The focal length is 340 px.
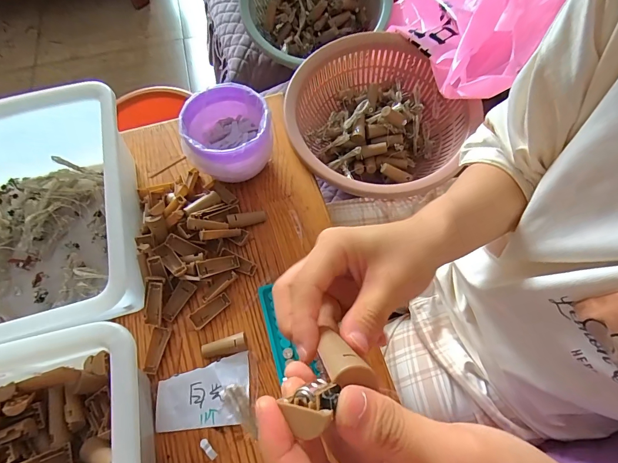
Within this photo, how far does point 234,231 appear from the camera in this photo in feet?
1.416

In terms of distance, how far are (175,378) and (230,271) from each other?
13.2 cm

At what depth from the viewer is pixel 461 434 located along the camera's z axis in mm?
119

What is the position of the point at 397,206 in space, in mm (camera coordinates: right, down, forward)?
(127, -36, 494)

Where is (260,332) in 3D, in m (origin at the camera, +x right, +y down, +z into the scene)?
(-0.057, 0.119, 0.401)

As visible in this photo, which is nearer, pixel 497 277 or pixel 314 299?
pixel 314 299

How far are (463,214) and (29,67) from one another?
67.45 inches

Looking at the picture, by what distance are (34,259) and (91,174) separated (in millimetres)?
126

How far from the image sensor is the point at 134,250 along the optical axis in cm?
40.4

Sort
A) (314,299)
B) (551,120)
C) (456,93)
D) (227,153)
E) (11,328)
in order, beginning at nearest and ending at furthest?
1. (314,299)
2. (551,120)
3. (11,328)
4. (227,153)
5. (456,93)

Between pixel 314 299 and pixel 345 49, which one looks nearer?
pixel 314 299

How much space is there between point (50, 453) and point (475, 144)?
0.470 m

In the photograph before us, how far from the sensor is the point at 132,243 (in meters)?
0.407

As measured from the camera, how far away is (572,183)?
24.6 cm

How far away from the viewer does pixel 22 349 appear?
0.275 metres

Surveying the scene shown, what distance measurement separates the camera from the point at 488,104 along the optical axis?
1.587 feet

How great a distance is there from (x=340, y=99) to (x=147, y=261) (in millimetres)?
387

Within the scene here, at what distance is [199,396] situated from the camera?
1.219 ft

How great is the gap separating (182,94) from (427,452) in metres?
0.806

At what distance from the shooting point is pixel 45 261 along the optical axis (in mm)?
420

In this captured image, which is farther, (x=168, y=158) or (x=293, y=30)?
(x=293, y=30)

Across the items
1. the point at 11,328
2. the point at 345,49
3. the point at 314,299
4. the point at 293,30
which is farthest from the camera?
the point at 293,30

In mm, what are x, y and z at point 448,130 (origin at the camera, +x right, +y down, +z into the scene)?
(223, -161, 545)
